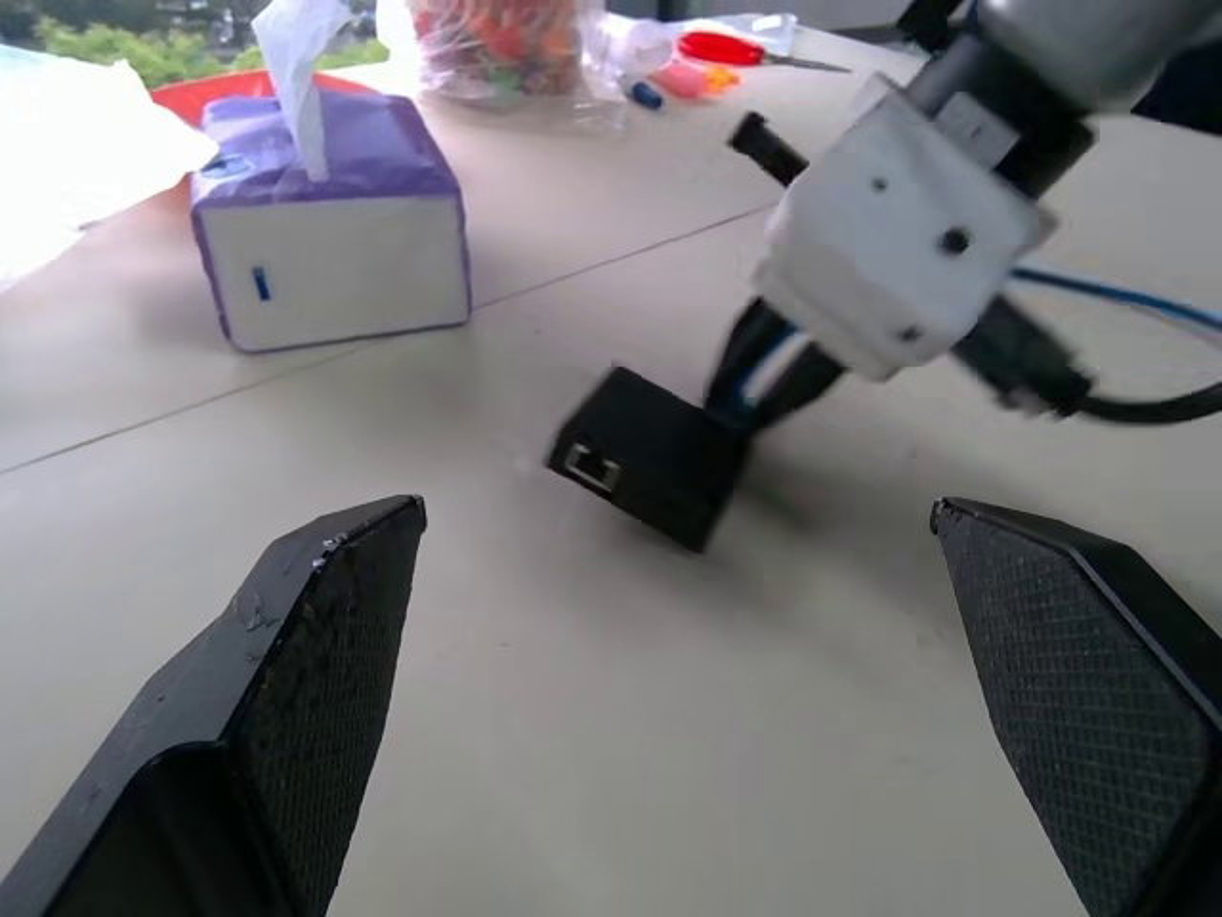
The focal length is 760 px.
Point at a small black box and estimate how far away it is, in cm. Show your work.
Location: (638, 447)
Endpoints: (578, 412), (728, 498)
Size in the image = sqrt((728 - 578)^2 + (498 - 412)^2) = 173 px
Actual size ≈ 5.2 cm
Depth = focal length * actual size / size in the image = 760 * 5.2 / 173 = 22.8 cm
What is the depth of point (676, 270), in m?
0.373
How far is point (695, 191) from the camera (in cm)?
45.3
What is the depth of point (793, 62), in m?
0.716
